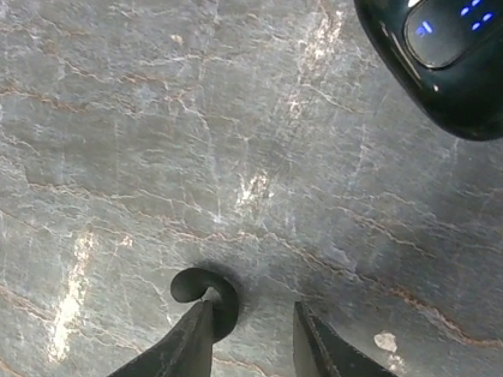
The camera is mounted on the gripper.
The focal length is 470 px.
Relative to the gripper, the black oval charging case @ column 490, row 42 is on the right.
